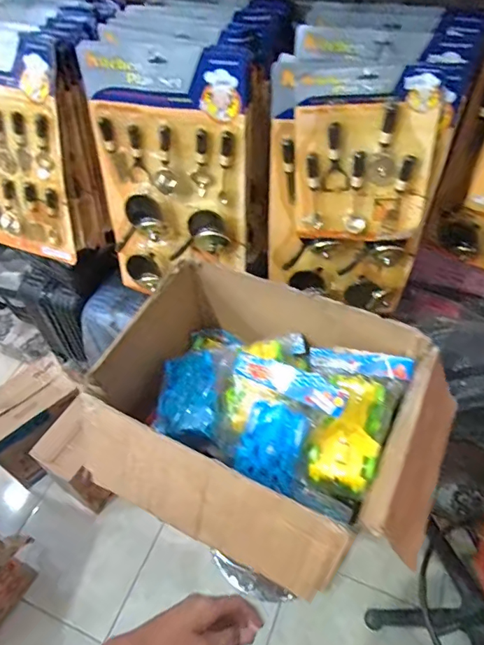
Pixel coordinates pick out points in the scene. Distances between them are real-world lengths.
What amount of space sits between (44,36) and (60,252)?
41.3 cm

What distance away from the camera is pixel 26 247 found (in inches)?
40.31

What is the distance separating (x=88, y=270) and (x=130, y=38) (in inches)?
25.65

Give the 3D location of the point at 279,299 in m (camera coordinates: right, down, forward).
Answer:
(0.066, -0.041, 0.815)

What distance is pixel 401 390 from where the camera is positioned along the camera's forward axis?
27.62 inches

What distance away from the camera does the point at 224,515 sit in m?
0.59

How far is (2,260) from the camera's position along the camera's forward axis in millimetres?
1570

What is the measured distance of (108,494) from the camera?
140.1 cm

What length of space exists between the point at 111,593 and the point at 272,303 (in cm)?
100.2

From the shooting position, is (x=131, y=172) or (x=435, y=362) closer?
(x=435, y=362)

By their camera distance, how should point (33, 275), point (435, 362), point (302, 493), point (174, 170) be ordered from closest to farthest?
point (435, 362) → point (302, 493) → point (174, 170) → point (33, 275)

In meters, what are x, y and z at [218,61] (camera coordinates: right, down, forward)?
(-0.036, -0.396, 0.702)

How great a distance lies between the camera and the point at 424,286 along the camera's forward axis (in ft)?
3.99

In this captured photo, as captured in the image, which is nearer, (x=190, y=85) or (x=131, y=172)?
(x=190, y=85)

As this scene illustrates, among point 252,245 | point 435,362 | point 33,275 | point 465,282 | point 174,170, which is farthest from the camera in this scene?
point 33,275

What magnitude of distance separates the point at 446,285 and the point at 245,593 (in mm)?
971

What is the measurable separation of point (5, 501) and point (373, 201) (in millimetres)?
1402

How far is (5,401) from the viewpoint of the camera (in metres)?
1.32

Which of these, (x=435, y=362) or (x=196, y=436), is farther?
(x=196, y=436)

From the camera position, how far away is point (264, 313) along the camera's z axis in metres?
0.84

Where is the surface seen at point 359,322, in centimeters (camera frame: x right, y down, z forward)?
(18.5, 0.1, 73.2)

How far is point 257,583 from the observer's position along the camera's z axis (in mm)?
1237

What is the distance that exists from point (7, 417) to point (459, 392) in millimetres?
1200
